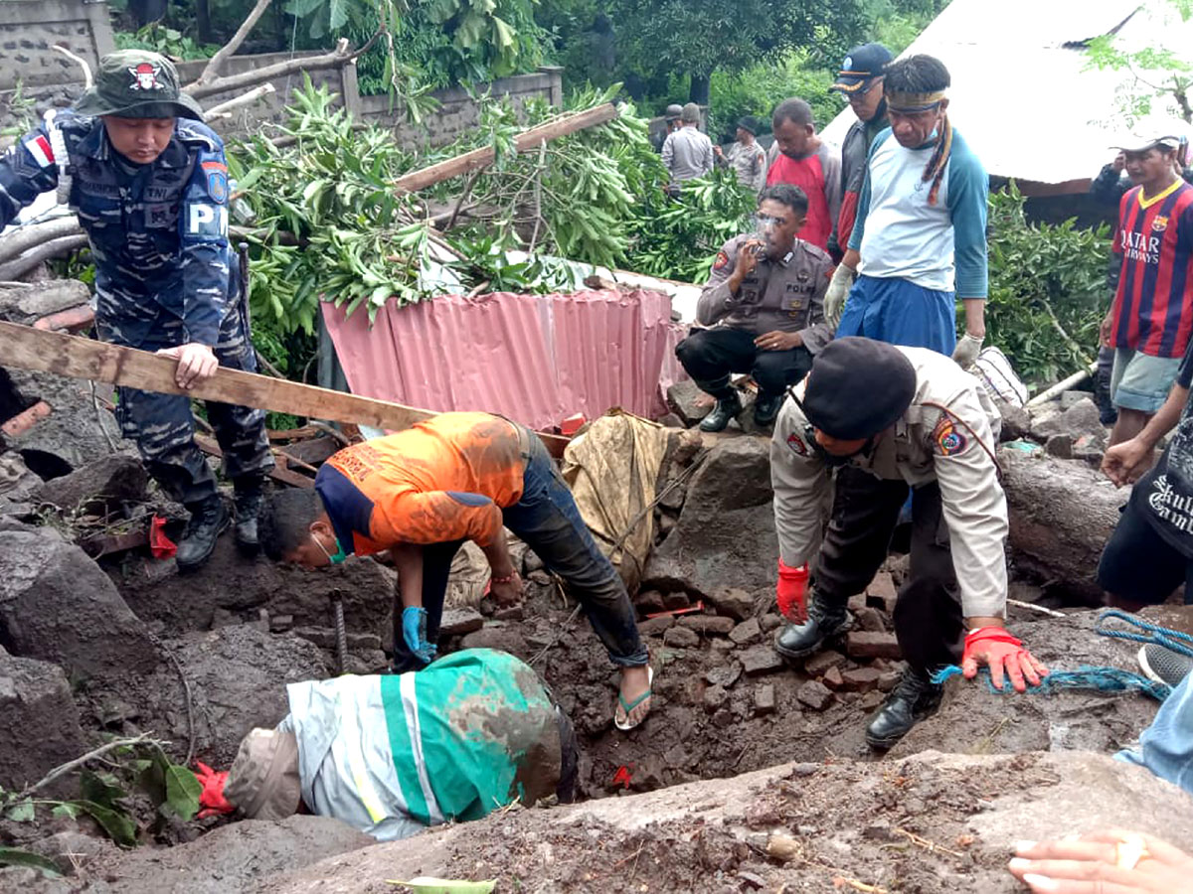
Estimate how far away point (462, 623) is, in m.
4.910
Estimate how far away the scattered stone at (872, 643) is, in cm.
462.1
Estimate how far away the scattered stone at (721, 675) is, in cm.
473.0
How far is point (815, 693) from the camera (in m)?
4.496
